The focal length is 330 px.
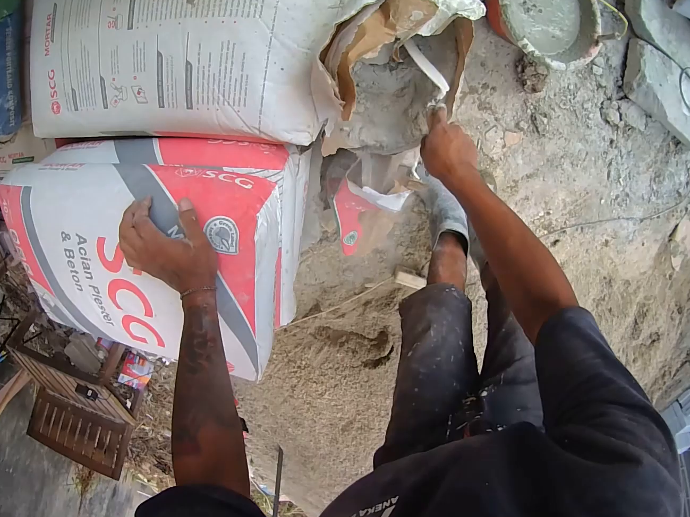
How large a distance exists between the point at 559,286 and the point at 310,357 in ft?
3.194

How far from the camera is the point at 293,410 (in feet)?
3.960

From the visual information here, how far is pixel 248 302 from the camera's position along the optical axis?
16.57 inches

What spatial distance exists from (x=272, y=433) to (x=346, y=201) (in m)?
1.235

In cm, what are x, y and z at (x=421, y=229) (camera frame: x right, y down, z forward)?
(22.7, -8.5, 94.7)

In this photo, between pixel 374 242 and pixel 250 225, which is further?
pixel 374 242

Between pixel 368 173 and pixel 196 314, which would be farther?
pixel 368 173

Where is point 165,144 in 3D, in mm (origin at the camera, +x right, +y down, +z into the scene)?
(-285, -189, 447)

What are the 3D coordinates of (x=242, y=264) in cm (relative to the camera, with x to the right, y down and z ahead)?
(-12.3, 0.7, 38.1)

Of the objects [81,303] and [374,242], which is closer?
[81,303]

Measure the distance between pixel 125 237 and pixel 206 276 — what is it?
117 mm

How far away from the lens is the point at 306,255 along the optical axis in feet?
3.472

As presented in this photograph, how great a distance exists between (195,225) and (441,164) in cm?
31.1

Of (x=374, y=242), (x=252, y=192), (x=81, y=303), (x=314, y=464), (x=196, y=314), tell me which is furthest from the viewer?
(x=314, y=464)

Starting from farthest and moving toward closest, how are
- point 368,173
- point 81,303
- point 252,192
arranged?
1. point 368,173
2. point 81,303
3. point 252,192

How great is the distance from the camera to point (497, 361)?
50.4cm

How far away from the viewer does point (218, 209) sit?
14.05 inches

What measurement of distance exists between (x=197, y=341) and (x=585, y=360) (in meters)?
0.367

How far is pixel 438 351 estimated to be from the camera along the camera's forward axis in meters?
0.555

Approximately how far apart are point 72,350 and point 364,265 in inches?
65.38

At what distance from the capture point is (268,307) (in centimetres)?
46.0

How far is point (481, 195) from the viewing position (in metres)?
0.368

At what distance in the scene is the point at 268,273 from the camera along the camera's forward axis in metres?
0.423
